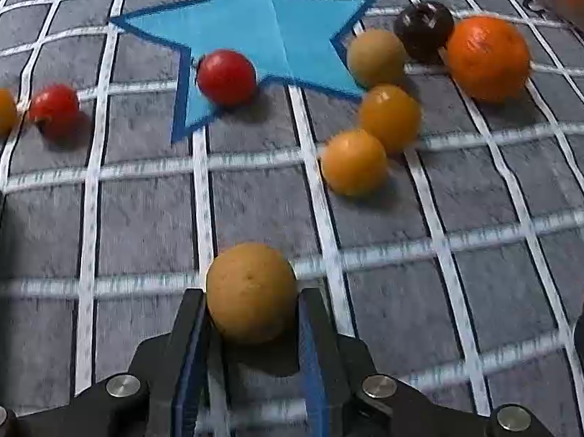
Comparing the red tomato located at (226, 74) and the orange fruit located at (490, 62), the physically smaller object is the red tomato.
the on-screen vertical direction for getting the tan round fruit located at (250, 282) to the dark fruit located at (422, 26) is up
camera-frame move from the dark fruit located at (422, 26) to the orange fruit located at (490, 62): 0.8 in to the right, 0.8 in down and 0.8 in back
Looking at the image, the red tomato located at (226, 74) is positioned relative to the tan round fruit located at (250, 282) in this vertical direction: up.
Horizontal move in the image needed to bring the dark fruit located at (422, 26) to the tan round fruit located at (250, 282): left.
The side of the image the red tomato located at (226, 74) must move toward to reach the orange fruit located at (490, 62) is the right.
